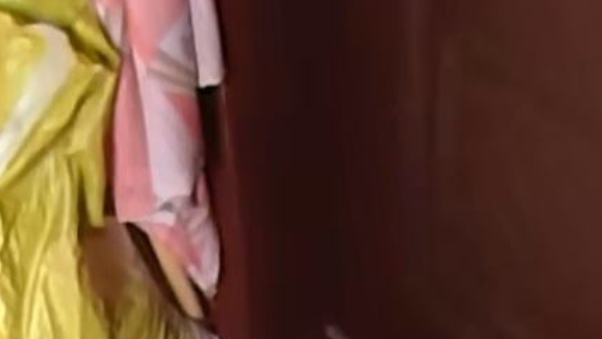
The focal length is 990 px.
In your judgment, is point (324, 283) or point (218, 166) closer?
point (218, 166)

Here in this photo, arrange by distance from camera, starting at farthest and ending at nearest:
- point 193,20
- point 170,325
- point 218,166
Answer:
point 170,325, point 218,166, point 193,20

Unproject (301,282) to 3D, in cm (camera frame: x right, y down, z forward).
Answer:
(0.1, 18.6, 164.9)

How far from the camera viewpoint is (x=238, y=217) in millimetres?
1511

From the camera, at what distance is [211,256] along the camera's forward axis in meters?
1.590

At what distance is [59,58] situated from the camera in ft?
4.344

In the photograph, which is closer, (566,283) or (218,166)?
(218,166)

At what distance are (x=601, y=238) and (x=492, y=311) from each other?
225 mm

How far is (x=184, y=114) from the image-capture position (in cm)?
133.5

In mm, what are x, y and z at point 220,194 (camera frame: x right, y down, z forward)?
(-121, 38, 1480)

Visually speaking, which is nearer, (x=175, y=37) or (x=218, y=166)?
(x=175, y=37)

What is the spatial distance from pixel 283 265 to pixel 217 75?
0.450 meters

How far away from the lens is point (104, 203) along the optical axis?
146.5cm

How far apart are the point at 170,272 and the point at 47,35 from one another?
51.6 cm

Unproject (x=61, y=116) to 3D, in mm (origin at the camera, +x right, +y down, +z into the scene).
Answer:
(-330, -74, 1344)

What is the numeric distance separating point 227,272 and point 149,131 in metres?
0.404

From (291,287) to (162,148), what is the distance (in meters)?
0.442

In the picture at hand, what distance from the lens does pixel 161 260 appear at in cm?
164.8

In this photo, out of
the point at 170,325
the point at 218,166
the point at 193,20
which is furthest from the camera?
the point at 170,325

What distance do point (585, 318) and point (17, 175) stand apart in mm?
958

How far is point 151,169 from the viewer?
4.352 feet

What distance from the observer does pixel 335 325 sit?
168.5cm

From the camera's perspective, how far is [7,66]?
139.1 centimetres
